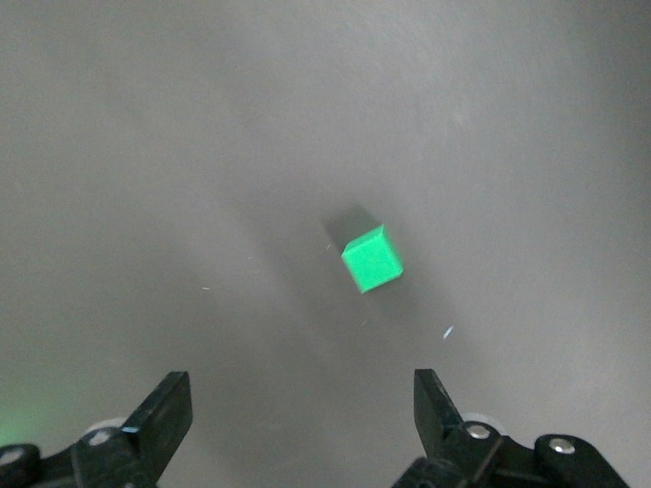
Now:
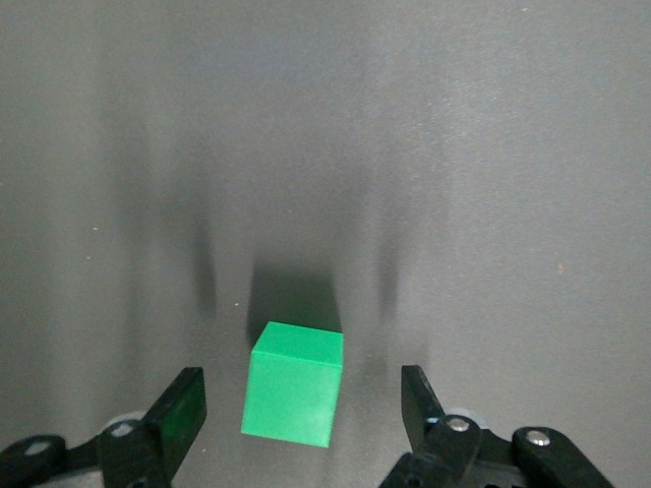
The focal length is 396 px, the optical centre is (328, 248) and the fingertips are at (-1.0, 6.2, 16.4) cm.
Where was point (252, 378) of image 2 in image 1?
[353, 269]
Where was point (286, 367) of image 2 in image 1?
[368, 248]
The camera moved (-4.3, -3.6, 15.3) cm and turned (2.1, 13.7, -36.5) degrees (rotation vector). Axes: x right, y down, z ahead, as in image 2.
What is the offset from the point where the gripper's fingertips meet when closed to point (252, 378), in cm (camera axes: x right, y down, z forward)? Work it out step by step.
In image 1: (353, 269)
Lens distortion: small
Corrected for the turn = (353, 269) rotated by (-2.1, -13.7, 36.5) degrees = (241, 264)
Shift in y = 264 - 378 = -114 px
Pixels from centre = 264 - 248 = 16 px
Depth = (focal length · move down - pixels from centre · move ahead) / shift = (396 · (-3.6) - 16 · 15.3) / (-114) = (-1425.6 - 244.8) / (-114) = -1670.4 / (-114) = 14.7 cm
Right of the camera = (x - centre x) · depth / focal length = (252 - 328) · 14.7 / 396 = -2.8 cm
Down from the camera = (y - centre y) · depth / focal length = (378 - 248) · 14.7 / 396 = 4.8 cm
From the fingertips = (right, down, depth) - fingertips = (-2.8, 4.8, 14.7) - (-1.0, 6.2, 16.4) = (-1.8, -1.4, -1.7) cm
Between the fingers? maybe
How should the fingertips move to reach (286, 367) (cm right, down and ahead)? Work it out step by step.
In image 1: (368, 248)
Lens distortion: small
Corrected for the turn = (368, 248) rotated by (-2.1, -13.7, 36.5) degrees = (267, 256)
Shift in y = 256 - 367 = -111 px
Pixels from centre = 256 - 248 = 8 px
Depth = (focal length · move down - pixels from centre · move ahead) / shift = (396 · (-3.6) - 8 · 15.3) / (-111) = (-1425.6 - 122.4) / (-111) = -1548 / (-111) = 13.9 cm
Right of the camera = (x - centre x) · depth / focal length = (286 - 328) · 13.9 / 396 = -1.5 cm
Down from the camera = (y - centre y) · depth / focal length = (367 - 248) · 13.9 / 396 = 4.2 cm
From the fingertips = (right, down, depth) - fingertips = (-1.5, 4.2, 13.9) - (-1.0, 6.2, 16.4) = (-0.5, -2.0, -2.5) cm
Between the fingers? no
